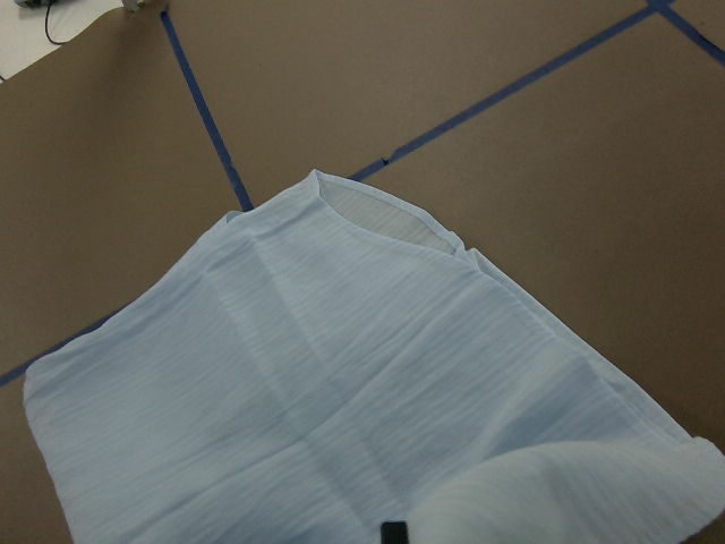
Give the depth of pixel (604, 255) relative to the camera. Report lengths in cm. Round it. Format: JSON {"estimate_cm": 37}
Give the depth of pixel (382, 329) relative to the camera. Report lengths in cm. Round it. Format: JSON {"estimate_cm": 39}
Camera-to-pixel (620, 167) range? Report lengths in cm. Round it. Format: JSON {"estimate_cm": 39}
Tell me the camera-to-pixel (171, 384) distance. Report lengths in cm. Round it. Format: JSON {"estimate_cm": 42}
